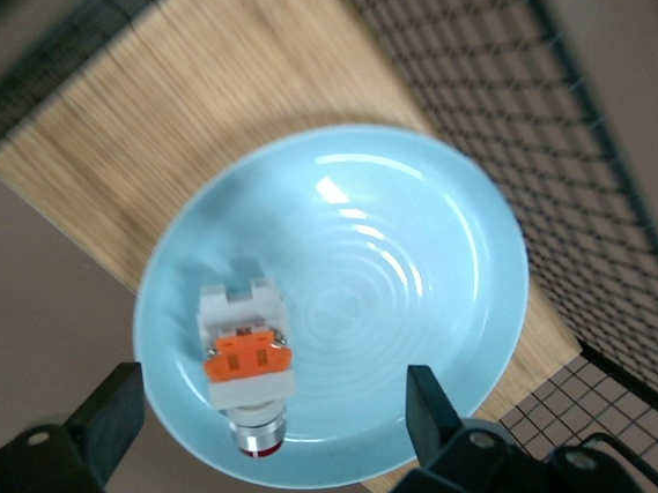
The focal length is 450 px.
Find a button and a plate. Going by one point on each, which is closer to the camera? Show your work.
Button: at (245, 360), depth ~ 17.4 cm
Plate: at (392, 274), depth ~ 21.7 cm
Compare the depths: 17.4 < 21.7
Closer: button
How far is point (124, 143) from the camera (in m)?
0.18
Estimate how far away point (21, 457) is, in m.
0.10
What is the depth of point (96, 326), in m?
0.36
